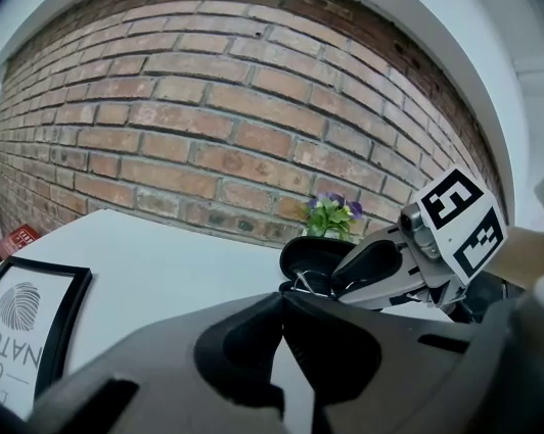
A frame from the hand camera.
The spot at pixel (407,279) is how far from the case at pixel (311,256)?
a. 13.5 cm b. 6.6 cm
a
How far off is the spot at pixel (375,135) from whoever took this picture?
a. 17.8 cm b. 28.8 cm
b
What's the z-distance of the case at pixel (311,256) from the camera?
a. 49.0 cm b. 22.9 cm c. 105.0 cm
b
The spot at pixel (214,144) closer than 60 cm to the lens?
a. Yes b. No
a
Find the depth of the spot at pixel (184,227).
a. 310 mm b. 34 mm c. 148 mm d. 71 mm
a
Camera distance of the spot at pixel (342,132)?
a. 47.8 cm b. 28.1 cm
b
